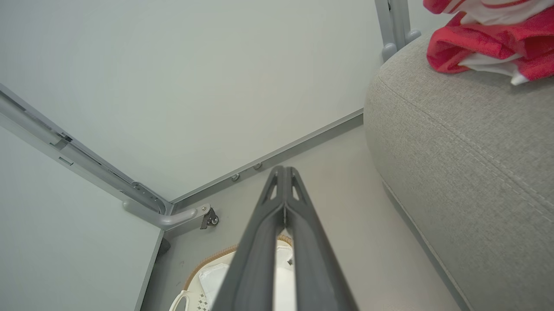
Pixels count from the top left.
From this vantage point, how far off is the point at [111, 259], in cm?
From where the picture was taken, the point at [111, 259] is about 58 centimetres away.

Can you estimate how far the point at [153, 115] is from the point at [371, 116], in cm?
The actual distance between the point at [371, 116] and the point at [153, 115] is close to 61 centimetres.

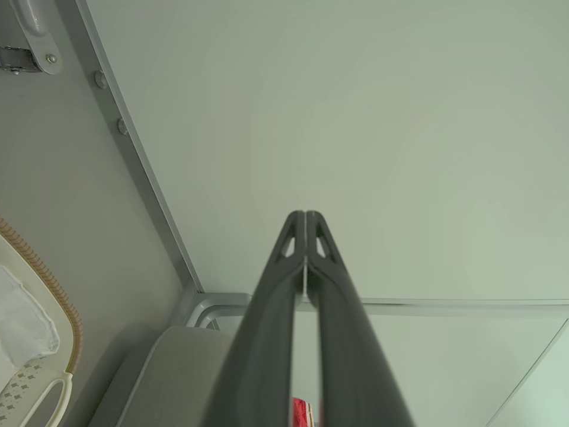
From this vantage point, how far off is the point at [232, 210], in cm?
From where the picture was taken, the point at [232, 210] is about 72 centimetres away.

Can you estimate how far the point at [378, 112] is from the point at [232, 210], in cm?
The actual distance between the point at [232, 210] and the point at [378, 112] is close to 40 centimetres.

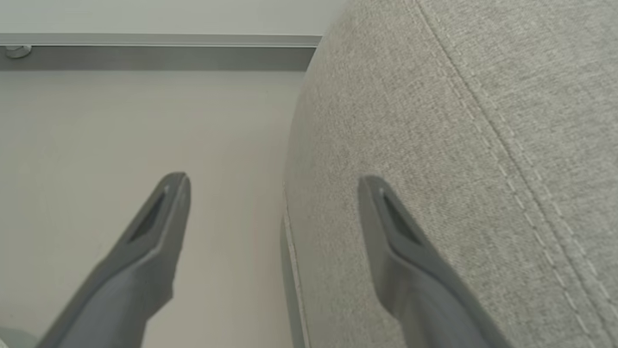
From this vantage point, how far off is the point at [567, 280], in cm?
From where the picture was taken, the point at [567, 280] is about 13 centimetres away.

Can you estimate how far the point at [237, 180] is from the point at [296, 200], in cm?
The actual distance between the point at [296, 200] and the point at [237, 180] is close to 22 centimetres.

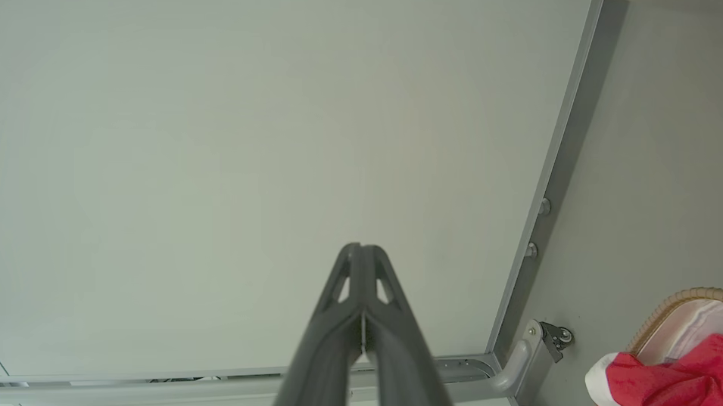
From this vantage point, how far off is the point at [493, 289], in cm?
From where the picture was taken, the point at [493, 289] is about 83 centimetres away.

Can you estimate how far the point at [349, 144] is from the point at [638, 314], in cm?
The actual distance between the point at [638, 314] and the point at [349, 144] is close to 53 centimetres.

